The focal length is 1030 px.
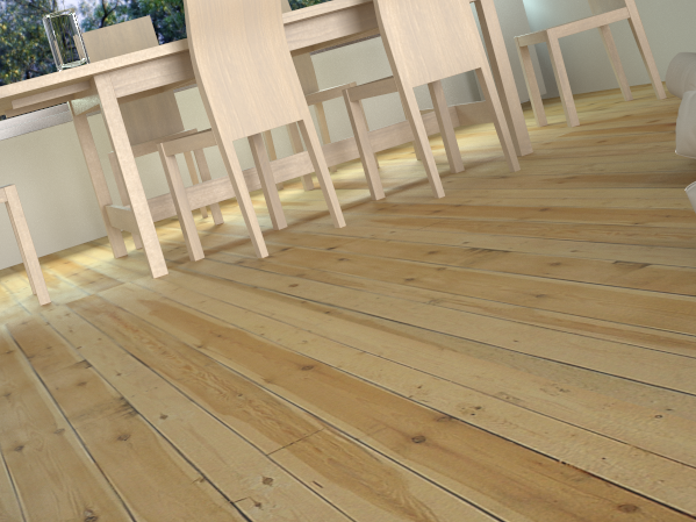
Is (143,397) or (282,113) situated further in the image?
(282,113)

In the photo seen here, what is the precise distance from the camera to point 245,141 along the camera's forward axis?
5.76 meters

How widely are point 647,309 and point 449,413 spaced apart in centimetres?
43

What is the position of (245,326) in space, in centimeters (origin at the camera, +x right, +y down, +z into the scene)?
(-24, 15, 243)

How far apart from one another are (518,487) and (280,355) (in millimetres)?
930

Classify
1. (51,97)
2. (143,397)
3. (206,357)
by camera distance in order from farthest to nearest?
(51,97) > (206,357) > (143,397)

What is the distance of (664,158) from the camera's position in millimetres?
3082

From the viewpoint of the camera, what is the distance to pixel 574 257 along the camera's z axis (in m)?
2.20

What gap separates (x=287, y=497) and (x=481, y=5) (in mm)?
2892

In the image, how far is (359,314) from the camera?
7.33ft

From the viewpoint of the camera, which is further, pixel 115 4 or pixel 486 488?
pixel 115 4

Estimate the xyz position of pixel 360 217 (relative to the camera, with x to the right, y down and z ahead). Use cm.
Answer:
(4, -15, 359)

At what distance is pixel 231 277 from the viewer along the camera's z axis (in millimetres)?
3134

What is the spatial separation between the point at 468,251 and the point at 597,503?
4.76 ft

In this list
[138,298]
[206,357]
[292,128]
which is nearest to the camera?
[206,357]

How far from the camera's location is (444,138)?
13.3ft

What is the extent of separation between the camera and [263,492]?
1.41 metres

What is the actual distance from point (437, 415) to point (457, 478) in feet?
0.76

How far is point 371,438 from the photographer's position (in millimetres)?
1498

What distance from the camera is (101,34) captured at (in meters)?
4.82

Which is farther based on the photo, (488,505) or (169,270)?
(169,270)

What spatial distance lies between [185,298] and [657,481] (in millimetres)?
2031

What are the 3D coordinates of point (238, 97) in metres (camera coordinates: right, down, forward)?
(-0.36, -0.53, 3.33)
